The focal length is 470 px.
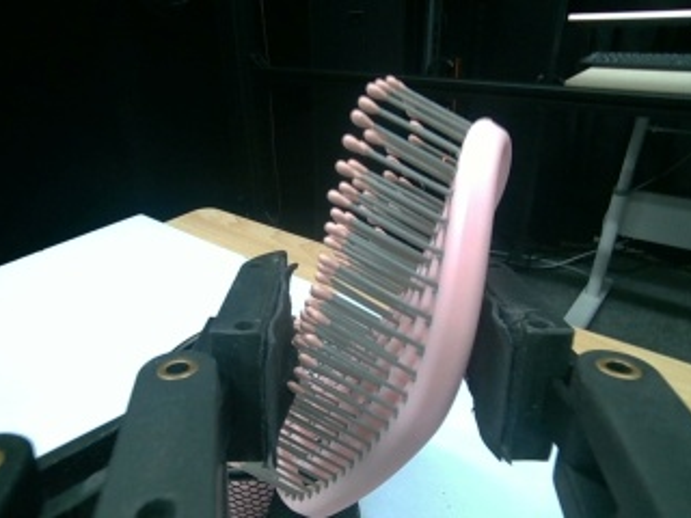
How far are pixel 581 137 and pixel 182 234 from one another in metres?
1.395

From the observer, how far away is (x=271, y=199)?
153.8cm

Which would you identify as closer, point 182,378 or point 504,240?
point 182,378

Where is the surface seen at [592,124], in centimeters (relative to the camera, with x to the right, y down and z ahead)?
(76.3, -41.8, 146.7)

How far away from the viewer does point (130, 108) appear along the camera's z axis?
1.208m

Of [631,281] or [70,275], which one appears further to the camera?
[631,281]

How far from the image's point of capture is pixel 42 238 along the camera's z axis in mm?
1109

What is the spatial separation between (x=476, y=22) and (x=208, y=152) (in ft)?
3.603

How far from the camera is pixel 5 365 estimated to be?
342 mm

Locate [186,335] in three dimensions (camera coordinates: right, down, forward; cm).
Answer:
(-12.8, 6.2, 37.5)

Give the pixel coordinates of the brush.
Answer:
(404,324)

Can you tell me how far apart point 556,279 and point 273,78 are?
3.858 feet

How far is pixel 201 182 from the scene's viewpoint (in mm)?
1430

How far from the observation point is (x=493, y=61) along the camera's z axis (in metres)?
1.731

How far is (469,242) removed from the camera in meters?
0.072

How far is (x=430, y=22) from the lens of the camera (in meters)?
1.711

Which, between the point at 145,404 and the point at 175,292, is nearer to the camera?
the point at 145,404

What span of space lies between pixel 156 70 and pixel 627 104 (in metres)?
1.104
